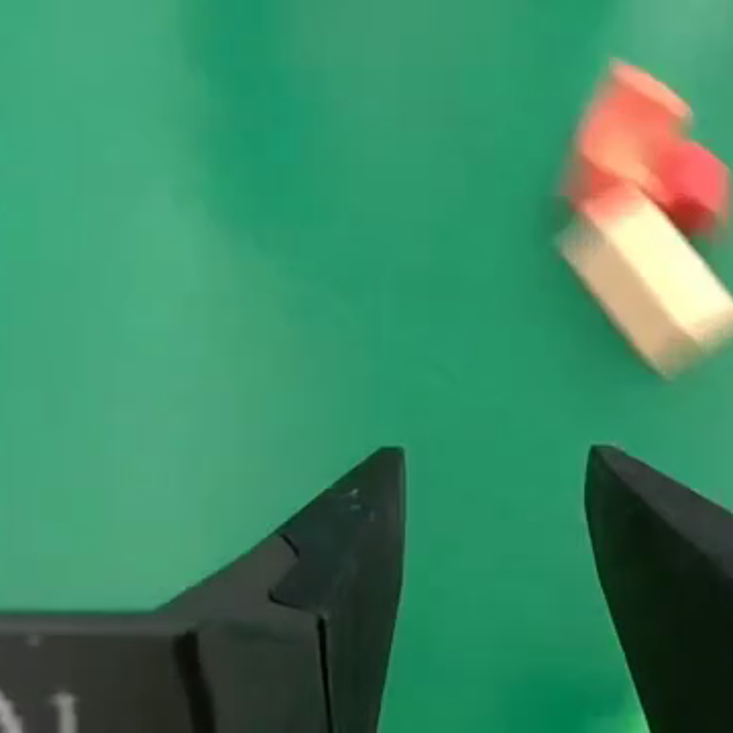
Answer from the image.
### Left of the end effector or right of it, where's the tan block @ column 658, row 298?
right

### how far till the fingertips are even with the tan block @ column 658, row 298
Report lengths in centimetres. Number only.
14.9

